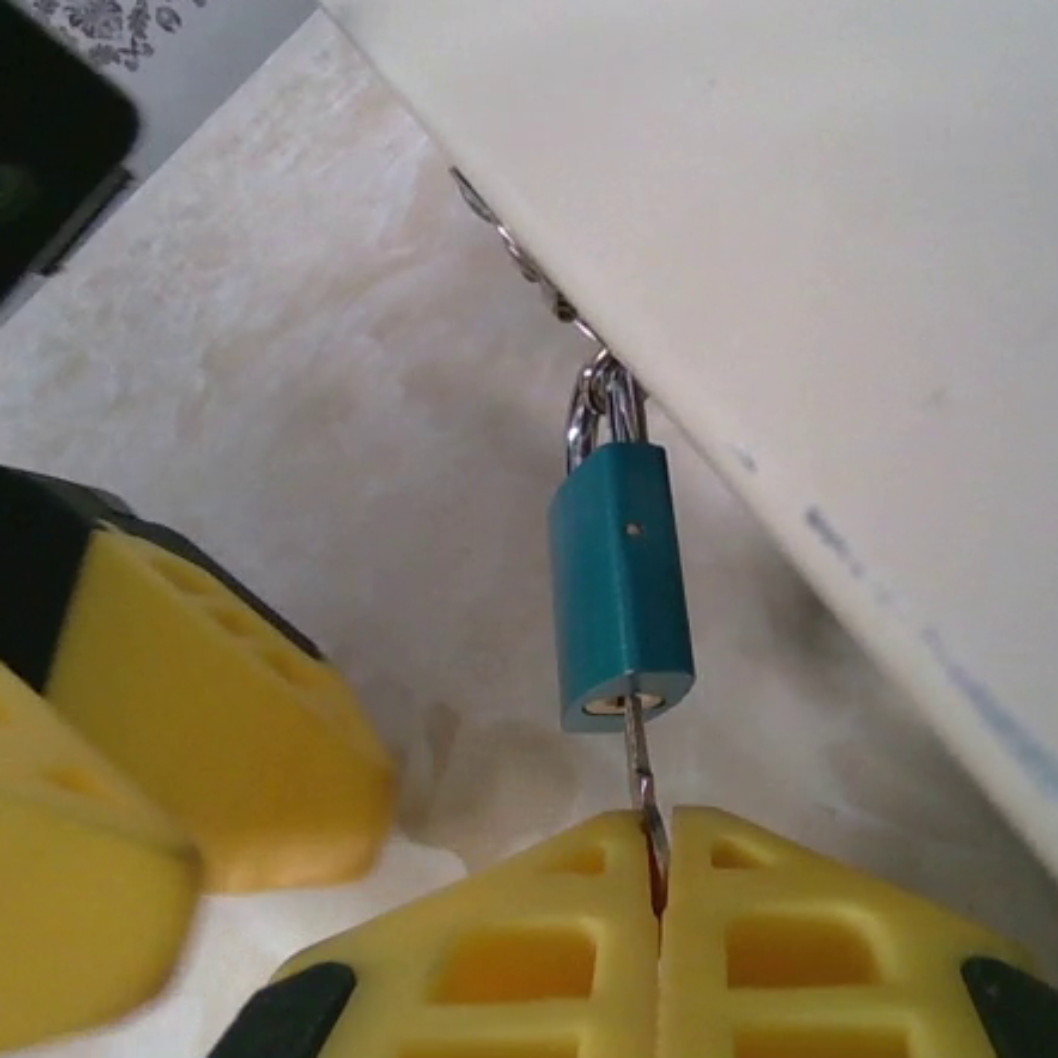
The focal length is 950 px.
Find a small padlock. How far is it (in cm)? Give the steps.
Position in the image: (613, 554)
Opposite edges: (552, 544), (676, 536)
Span in pixels = √((676 - 552)² + (544 - 536)²) = 124 px
Real span ≈ 1.3 cm
Depth = focal length × real span / span in pixels = 950 × 1.3 / 124 = 10.0 cm
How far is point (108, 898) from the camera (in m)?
0.08
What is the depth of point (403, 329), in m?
0.26
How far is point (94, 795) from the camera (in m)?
0.08
